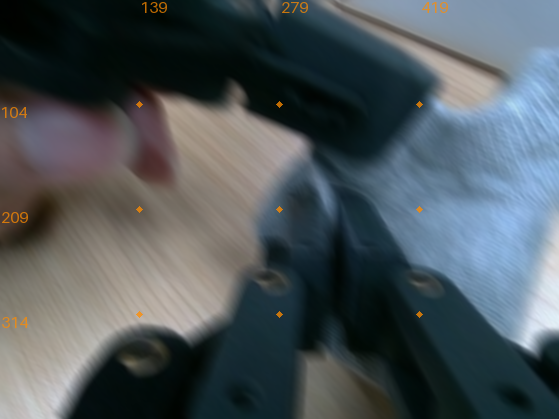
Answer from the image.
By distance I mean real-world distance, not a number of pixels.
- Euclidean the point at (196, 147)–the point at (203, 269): 5.4 cm
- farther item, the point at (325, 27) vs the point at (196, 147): The point at (196, 147)
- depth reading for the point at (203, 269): 12.3 cm
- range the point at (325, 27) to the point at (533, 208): 6.5 cm
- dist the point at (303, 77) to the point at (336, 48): 0.9 cm
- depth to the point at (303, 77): 8.2 cm
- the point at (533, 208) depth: 8.9 cm
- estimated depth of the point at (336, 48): 7.9 cm
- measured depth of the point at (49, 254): 13.4 cm
